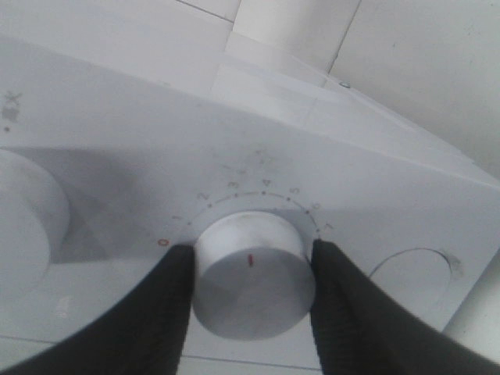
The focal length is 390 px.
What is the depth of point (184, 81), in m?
0.111
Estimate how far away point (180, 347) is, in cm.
10.3
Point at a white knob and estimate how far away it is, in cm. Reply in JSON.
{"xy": [19, 219], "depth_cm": 9.1}
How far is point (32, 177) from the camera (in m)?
0.097
